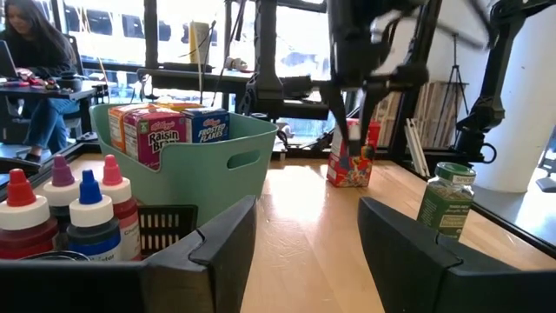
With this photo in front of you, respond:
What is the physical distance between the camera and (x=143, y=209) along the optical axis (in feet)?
0.97

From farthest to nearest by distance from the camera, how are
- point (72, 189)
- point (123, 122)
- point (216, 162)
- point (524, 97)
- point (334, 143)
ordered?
1. point (524, 97)
2. point (334, 143)
3. point (123, 122)
4. point (216, 162)
5. point (72, 189)

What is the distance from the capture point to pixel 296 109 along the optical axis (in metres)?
1.07

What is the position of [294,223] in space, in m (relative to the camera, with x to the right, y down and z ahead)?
(0.020, 0.091, 0.397)

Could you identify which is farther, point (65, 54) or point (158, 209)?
point (65, 54)

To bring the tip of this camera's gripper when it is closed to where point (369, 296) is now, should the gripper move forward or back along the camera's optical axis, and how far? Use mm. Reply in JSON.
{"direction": "forward", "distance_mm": 170}

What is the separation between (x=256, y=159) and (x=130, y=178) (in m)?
0.18

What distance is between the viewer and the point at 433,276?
61 millimetres

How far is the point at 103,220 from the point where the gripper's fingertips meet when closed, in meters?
0.18

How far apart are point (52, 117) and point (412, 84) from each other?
2.45 metres

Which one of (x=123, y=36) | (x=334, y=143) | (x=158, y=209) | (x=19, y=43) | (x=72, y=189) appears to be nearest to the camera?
(x=72, y=189)

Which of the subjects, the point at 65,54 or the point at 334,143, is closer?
the point at 334,143

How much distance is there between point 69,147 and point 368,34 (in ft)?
1.91

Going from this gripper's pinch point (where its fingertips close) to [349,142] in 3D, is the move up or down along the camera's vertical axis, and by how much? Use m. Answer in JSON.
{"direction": "up", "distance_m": 0.043}

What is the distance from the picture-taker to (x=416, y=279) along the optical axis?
0.221 ft

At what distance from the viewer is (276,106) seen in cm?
61.0

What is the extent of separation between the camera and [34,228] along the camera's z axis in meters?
0.20

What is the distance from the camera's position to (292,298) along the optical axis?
0.27 meters

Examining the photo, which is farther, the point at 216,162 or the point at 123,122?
the point at 123,122

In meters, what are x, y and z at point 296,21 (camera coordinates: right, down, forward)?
(0.168, -1.442, 2.927)

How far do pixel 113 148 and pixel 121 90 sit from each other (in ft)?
7.80

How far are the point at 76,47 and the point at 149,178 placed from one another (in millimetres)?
2930

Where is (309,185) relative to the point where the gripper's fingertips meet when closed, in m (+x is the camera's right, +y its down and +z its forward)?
(0.045, 0.030, 0.422)

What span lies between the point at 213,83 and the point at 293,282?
877mm

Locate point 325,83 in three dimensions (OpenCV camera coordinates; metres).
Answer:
(0.059, -0.100, 0.372)

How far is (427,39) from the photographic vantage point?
2.107ft

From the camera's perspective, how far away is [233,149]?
34.2 centimetres
